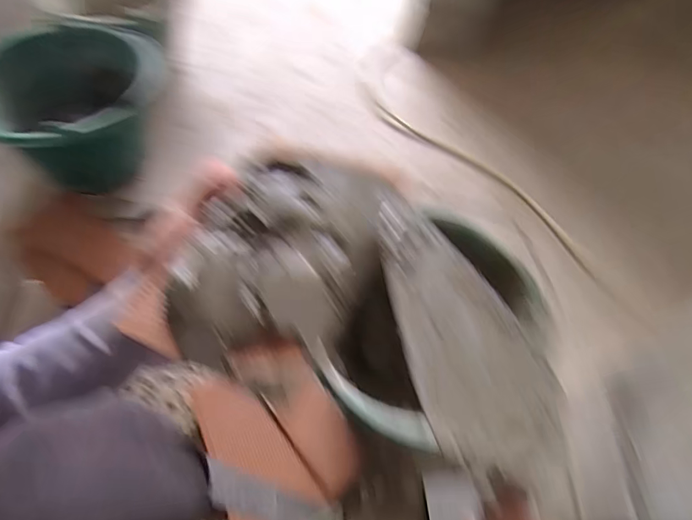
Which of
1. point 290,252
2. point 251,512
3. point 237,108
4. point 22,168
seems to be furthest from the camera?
point 237,108

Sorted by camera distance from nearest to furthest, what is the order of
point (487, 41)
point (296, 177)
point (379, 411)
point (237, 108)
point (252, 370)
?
point (252, 370) → point (296, 177) → point (379, 411) → point (237, 108) → point (487, 41)

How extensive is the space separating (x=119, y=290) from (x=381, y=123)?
0.626m

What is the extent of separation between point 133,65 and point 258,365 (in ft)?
1.899

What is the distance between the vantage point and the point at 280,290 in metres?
0.266

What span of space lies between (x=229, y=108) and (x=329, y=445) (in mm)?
617

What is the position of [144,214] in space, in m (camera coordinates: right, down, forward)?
(-0.318, -0.071, 0.659)

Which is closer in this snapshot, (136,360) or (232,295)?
(232,295)

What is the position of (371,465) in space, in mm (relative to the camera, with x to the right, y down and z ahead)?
(31, 250, 534)

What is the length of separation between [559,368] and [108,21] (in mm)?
834

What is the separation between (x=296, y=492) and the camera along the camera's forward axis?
0.510m

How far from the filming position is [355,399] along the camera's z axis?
40.8cm

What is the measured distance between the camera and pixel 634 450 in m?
0.447

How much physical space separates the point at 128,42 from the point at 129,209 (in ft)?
0.816

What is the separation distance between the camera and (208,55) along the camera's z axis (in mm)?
862

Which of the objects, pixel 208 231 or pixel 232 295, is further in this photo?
pixel 208 231

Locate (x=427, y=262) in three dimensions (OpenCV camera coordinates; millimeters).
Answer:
(52, 1, 277)

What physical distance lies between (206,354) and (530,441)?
0.188m

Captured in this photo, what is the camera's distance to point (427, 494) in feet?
1.747

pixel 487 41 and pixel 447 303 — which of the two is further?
pixel 487 41

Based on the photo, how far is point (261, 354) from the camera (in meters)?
0.252

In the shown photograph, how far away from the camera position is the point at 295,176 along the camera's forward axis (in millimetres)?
310

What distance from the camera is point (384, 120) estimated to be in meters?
0.820
